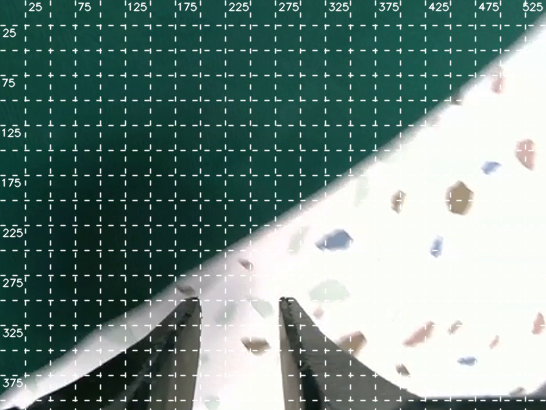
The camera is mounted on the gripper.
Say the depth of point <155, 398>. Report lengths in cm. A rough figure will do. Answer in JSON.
{"answer_cm": 8}
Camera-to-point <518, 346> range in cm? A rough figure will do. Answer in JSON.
{"answer_cm": 27}
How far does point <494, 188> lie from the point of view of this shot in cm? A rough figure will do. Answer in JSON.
{"answer_cm": 21}
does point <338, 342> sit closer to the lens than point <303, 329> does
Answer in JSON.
{"answer": false}
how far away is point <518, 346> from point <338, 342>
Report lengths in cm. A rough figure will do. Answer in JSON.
{"answer_cm": 13}
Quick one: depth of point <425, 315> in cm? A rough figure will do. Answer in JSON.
{"answer_cm": 22}
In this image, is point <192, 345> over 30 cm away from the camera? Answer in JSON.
{"answer": false}
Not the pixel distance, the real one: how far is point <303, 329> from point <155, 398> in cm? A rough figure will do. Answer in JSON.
{"answer_cm": 4}
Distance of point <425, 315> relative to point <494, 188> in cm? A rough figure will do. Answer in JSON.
{"answer_cm": 7}
